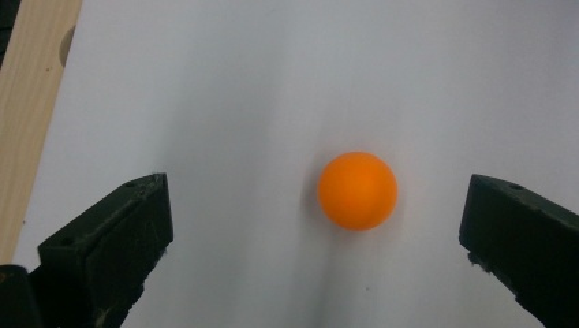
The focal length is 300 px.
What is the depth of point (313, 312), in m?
0.172
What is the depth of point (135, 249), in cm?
6.8
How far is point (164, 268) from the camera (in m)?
0.194
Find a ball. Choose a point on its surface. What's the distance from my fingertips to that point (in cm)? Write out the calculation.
Where the fingertips would meet: at (314, 183), depth ≈ 11.4 cm
Ball: at (358, 189), depth ≈ 13.9 cm
Forward = object depth - fingertip depth = 13.9 - 11.4 = 2.5 cm
Right of the fingertips ≈ 2.3 cm
Down from the fingertips ≈ 0.4 cm
Distance = sqrt(forward^2 + right^2 + down^2) = sqrt(2.5^2 + 2.3^2 + 0.4^2) = 3.4 cm
